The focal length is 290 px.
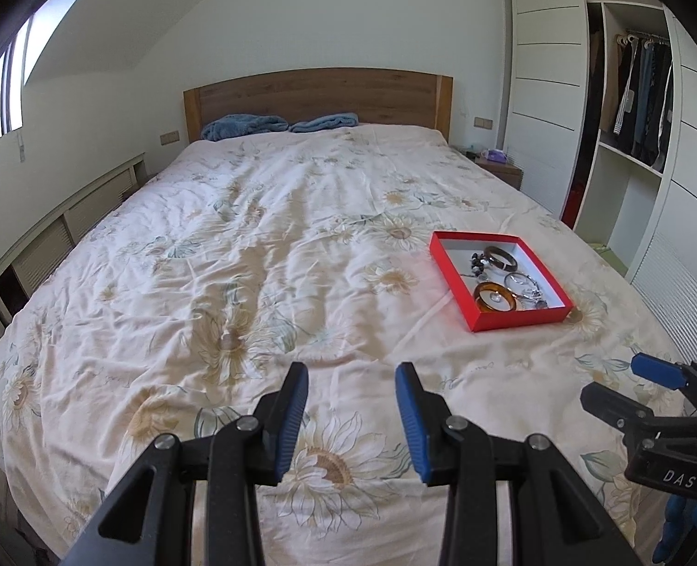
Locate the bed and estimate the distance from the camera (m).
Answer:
(264, 243), 0.512 m

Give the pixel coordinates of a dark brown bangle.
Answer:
(501, 257)

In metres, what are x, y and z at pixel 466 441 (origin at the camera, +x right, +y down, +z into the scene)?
(0.033, 0.043, 0.065)

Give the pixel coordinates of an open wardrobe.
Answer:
(634, 123)

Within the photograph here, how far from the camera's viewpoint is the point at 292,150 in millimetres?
1167

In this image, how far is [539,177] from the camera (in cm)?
151.6

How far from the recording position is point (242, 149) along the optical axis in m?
1.318

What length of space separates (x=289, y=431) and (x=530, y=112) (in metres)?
2.233

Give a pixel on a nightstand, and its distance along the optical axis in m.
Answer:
[500,169], 1.663 m

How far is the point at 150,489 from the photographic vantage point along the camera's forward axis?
0.149ft

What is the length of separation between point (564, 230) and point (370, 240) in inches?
21.69

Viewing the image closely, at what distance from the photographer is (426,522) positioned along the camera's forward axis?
0.175 metres

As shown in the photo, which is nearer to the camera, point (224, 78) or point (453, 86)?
point (224, 78)

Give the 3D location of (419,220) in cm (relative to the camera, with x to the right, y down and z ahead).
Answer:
(15.8, -14.0, 61.3)

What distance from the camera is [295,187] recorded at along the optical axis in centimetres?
75.4

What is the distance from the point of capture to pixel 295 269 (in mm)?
480

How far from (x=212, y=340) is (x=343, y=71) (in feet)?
6.189

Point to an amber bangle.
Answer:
(496,296)

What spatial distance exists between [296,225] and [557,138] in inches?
68.41

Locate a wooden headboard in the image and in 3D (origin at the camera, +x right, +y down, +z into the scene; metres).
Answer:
(310, 97), at (-0.253, -1.229, 1.585)

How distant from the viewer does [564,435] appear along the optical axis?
0.213 metres

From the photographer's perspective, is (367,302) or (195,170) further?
(195,170)

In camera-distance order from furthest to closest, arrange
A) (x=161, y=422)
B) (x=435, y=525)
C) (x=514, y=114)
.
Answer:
(x=514, y=114) → (x=161, y=422) → (x=435, y=525)
